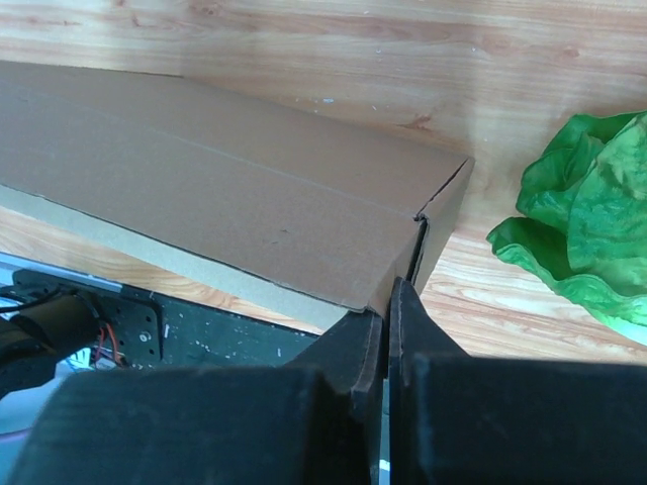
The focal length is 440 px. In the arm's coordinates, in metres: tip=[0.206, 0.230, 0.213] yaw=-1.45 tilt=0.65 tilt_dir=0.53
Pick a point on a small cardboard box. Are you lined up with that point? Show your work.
Small cardboard box: pixel (287, 206)
Where the gripper would land if lowered vertically: (456, 193)
Gap right in the image ≈ -0.032 m
Gap up in the image ≈ 0.028 m (as if seen from straight overhead; perspective puts the point's pixel below the landing spot)
Image right, in the arm's axes = (cos(yaw), sin(yaw)) = (cos(-1.45), sin(-1.45)) = (0.121, -0.993)
Image up, in the arm's axes = (-sin(yaw), cos(yaw)) = (0.993, 0.121)
Move = gap right × image right + gap up × image up = -0.032 × (0.121, -0.993) + 0.028 × (0.993, 0.121) = (0.024, 0.035) m
Goal = tip + move = (0.206, 0.230) + (0.024, 0.035) = (0.230, 0.265) m
Distance to move = √(0.024² + 0.035²) = 0.042 m
Lined up (within 0.02 m)? 0.042 ≥ 0.02, so no
